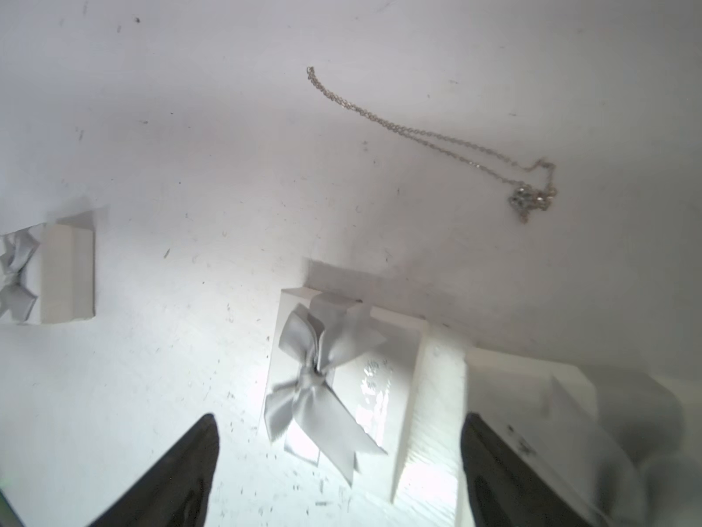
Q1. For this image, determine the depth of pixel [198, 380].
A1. Around 20.3 centimeters

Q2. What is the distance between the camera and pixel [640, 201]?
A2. Around 12.7 centimeters

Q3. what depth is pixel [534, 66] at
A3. Around 14.2 centimeters

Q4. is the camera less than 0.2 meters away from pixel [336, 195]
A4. Yes

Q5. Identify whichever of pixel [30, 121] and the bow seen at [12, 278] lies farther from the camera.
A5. Pixel [30, 121]

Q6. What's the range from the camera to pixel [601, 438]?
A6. Around 9.7 centimeters

